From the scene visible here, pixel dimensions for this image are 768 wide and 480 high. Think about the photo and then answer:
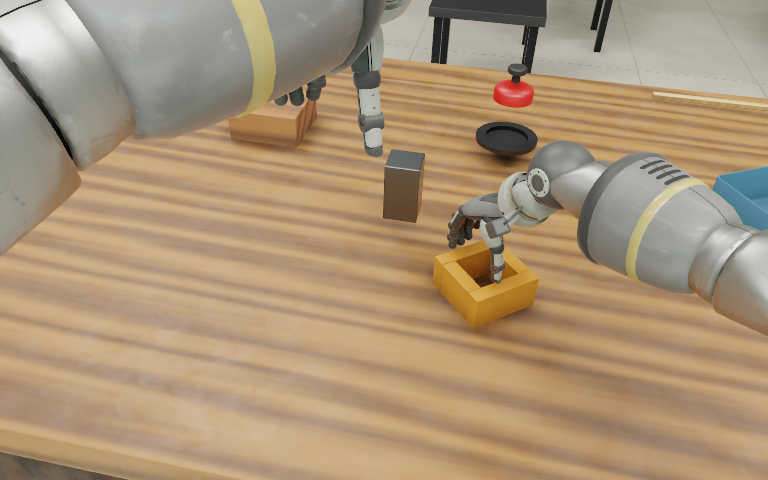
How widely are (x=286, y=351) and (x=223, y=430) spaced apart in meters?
0.128

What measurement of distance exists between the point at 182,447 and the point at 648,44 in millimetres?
3738

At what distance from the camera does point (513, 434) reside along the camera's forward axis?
70.1 cm

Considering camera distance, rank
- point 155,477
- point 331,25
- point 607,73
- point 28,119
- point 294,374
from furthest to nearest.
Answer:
point 607,73 > point 294,374 > point 155,477 > point 331,25 > point 28,119

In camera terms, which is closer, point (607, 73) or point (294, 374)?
point (294, 374)

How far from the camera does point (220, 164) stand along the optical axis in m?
1.127

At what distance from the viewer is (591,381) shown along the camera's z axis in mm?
763

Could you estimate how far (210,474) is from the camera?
65.6 cm

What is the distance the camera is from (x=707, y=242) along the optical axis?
1.721 ft

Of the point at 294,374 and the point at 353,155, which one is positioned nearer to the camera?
the point at 294,374

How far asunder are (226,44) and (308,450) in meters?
0.545

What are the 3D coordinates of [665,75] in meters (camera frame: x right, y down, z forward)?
(1.477, -0.863, 3.345)

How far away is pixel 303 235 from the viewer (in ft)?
3.189

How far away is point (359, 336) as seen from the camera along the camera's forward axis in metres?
0.810

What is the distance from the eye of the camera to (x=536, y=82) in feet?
4.725

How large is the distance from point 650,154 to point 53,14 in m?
0.527

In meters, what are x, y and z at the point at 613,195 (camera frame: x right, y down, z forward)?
(0.205, -0.040, 0.570)

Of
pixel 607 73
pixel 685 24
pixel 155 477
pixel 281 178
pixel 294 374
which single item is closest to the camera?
pixel 155 477

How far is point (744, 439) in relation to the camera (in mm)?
704

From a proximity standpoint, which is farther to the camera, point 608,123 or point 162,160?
point 608,123

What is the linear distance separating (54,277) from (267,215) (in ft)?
1.028

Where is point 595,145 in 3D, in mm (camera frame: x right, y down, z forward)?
(404, -181, 1218)

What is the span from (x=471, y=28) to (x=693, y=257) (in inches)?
139.48
